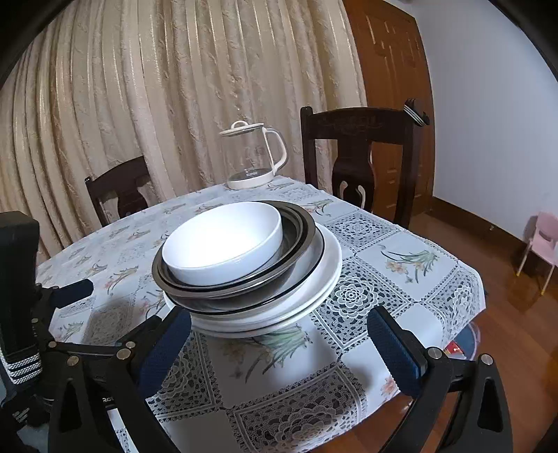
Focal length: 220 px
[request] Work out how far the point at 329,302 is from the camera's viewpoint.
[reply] Around 20.4 cm
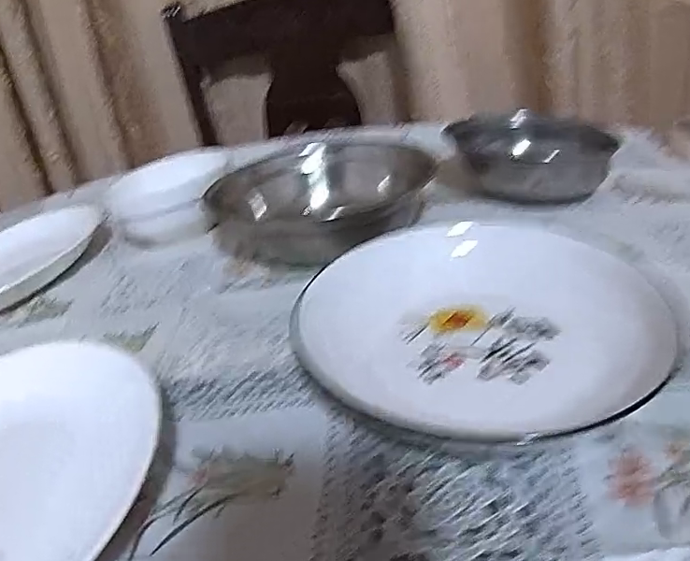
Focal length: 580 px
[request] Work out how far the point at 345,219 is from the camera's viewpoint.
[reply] Around 33.2 cm
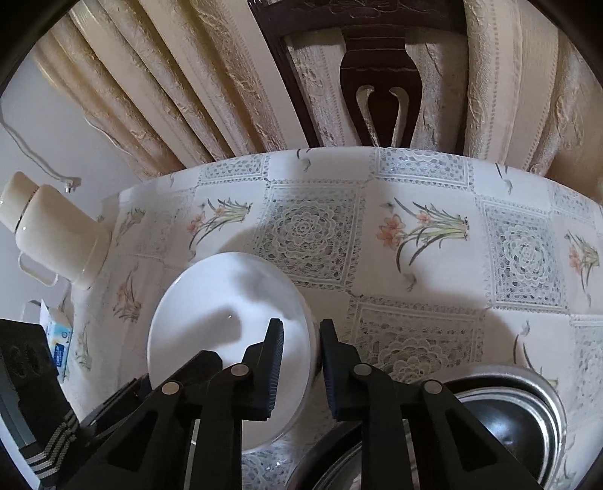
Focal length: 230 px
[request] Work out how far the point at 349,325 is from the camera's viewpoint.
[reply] Around 14.6 cm
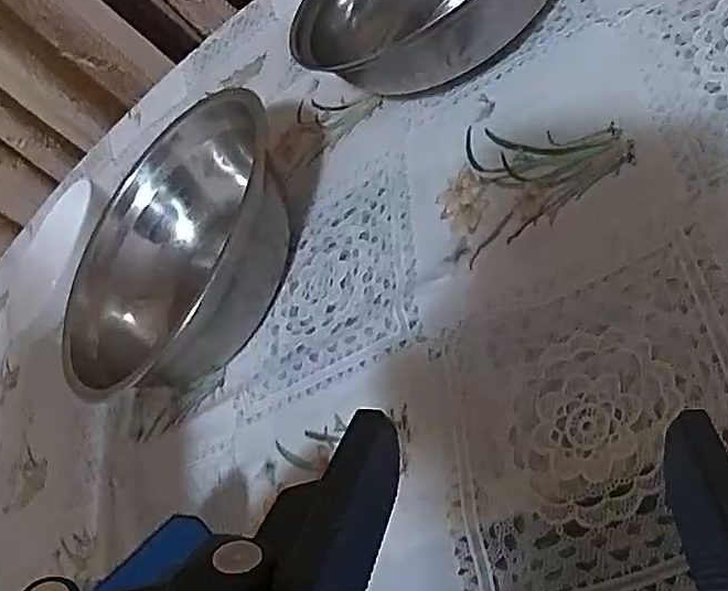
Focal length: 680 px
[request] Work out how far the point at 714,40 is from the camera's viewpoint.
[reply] Around 20.2 cm
